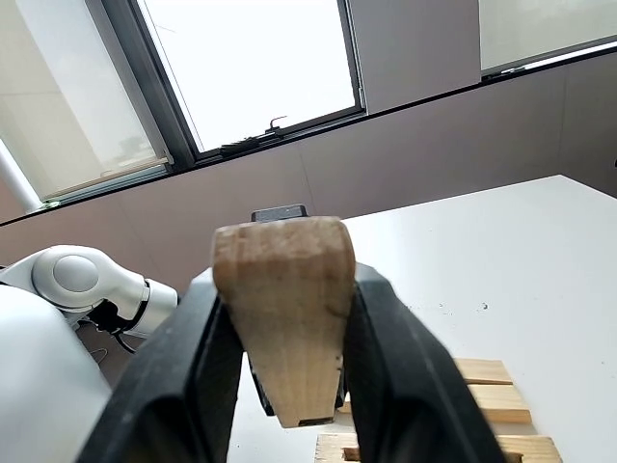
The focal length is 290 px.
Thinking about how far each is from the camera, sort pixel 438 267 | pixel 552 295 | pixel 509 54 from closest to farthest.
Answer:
pixel 552 295, pixel 438 267, pixel 509 54

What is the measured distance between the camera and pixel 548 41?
48.71 inches

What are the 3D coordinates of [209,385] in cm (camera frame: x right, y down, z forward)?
(-1.9, 2.9, 6.3)

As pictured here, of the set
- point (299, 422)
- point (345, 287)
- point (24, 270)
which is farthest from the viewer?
point (24, 270)

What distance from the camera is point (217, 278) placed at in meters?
0.07

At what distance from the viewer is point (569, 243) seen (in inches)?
21.64

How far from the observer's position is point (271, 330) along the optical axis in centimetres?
8.2

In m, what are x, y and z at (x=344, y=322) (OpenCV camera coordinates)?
(0.013, 0.021, 0.082)

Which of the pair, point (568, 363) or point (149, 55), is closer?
point (568, 363)

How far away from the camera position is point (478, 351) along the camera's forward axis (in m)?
0.41

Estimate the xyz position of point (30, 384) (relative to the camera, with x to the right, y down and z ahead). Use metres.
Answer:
(-0.219, 0.111, 0.235)

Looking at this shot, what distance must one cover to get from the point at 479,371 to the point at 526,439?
89 millimetres

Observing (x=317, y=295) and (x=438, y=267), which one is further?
(x=438, y=267)

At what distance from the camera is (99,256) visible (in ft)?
1.08

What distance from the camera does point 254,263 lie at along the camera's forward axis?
0.07 metres

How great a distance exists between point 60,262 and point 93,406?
145 millimetres

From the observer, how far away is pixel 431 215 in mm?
803

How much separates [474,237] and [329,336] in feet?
2.25

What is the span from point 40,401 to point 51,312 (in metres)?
0.08

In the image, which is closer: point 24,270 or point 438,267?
point 24,270

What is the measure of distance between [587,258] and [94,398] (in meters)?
0.74

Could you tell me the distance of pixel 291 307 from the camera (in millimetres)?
76

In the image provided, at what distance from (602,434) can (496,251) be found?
365mm
